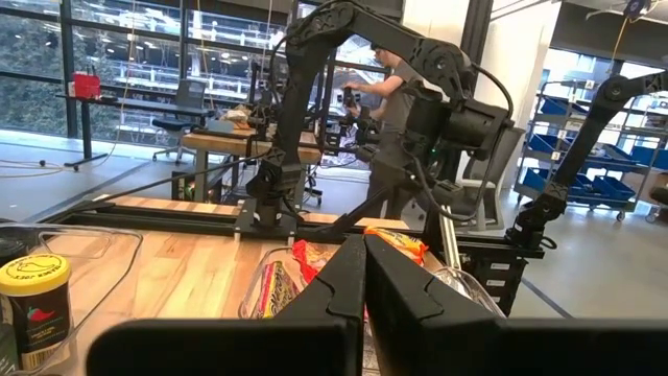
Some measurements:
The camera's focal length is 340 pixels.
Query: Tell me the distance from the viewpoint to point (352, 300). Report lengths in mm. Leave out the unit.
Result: 64
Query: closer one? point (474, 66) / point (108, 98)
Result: point (474, 66)
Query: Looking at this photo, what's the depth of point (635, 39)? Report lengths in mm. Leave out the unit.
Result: 3954
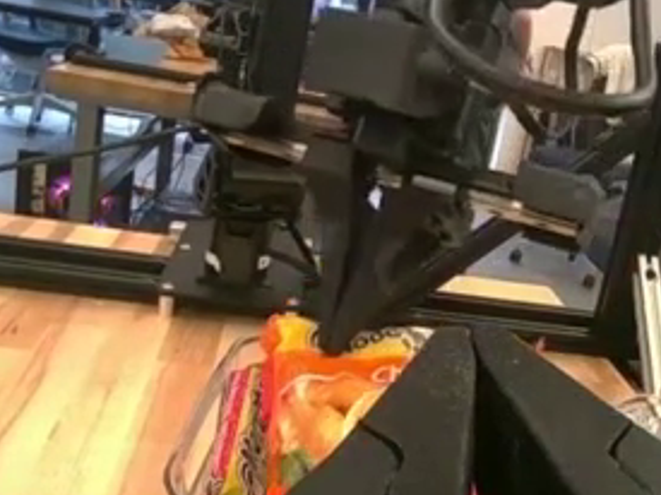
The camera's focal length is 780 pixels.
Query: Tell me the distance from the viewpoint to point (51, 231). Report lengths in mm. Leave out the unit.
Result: 824
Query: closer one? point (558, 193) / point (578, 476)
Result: point (578, 476)
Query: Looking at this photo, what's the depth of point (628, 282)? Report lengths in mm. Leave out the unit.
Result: 709
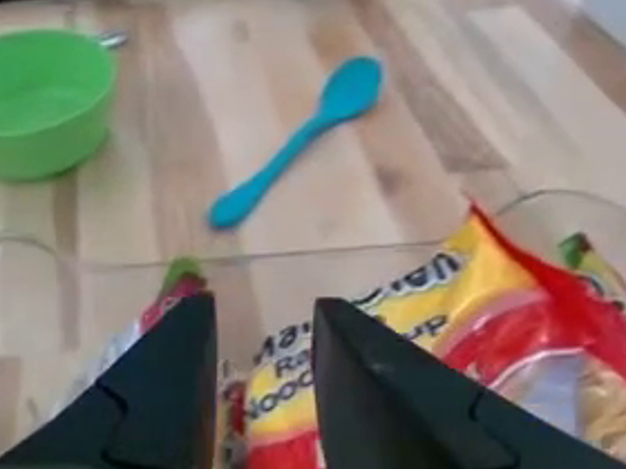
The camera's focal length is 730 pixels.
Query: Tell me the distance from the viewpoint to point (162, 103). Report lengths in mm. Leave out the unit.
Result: 492
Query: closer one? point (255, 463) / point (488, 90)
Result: point (255, 463)
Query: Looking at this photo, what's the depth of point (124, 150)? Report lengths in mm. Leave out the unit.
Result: 455
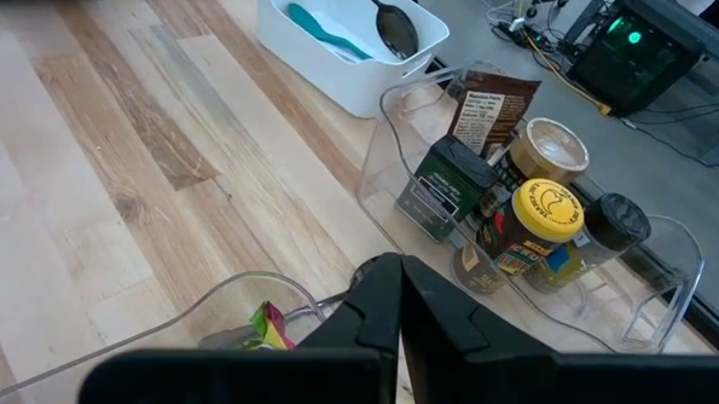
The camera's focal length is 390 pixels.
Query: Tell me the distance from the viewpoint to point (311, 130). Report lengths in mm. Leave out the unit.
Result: 411
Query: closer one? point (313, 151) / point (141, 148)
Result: point (141, 148)
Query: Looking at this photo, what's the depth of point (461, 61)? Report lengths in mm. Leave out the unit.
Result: 2254
